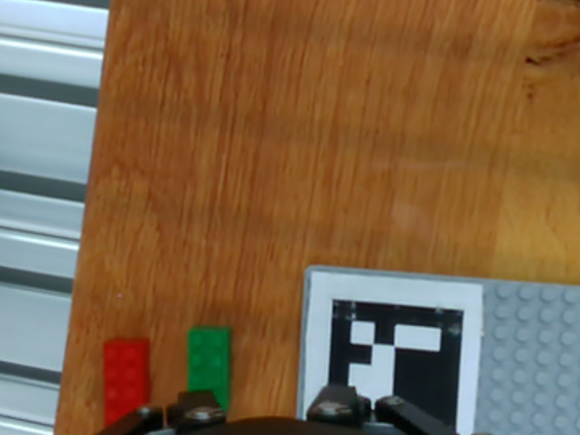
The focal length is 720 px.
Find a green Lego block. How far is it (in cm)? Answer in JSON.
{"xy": [209, 337], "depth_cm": 28.5}
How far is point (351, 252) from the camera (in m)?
0.28
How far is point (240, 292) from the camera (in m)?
0.29
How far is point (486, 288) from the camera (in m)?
0.28
